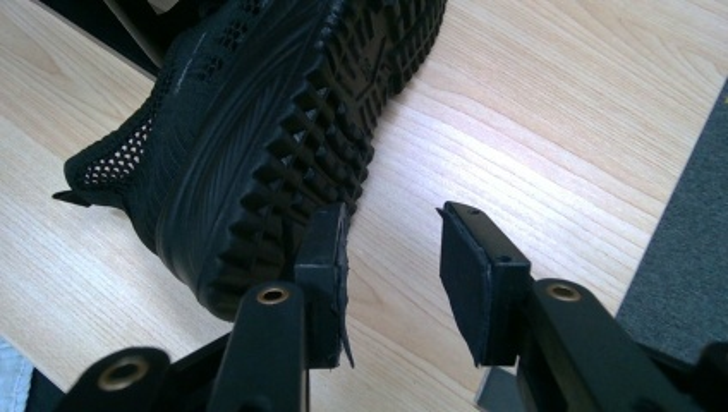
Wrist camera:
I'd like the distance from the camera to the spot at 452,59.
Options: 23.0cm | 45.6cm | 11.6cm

23.0cm

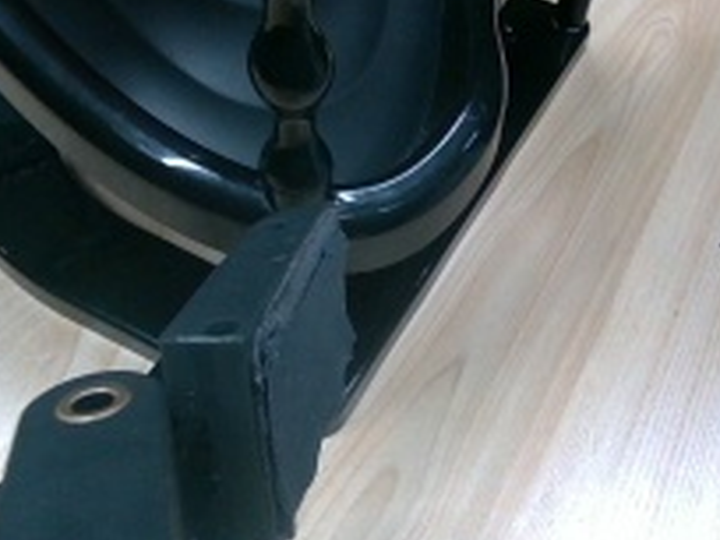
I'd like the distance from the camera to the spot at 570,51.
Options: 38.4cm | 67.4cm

38.4cm

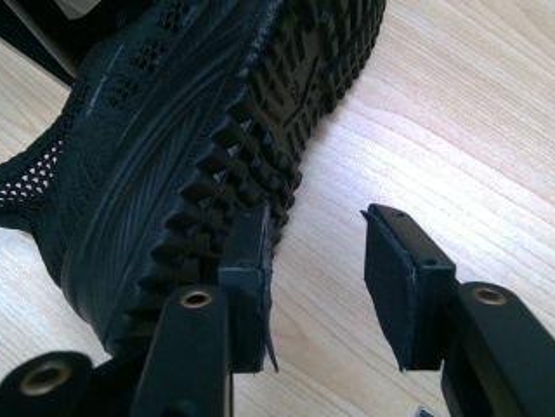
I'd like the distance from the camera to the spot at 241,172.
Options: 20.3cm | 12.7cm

12.7cm

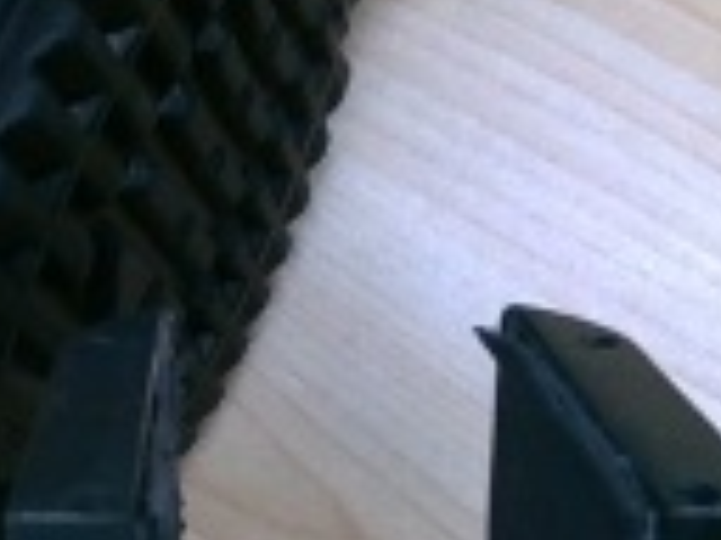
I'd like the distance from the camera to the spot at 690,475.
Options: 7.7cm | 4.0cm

7.7cm

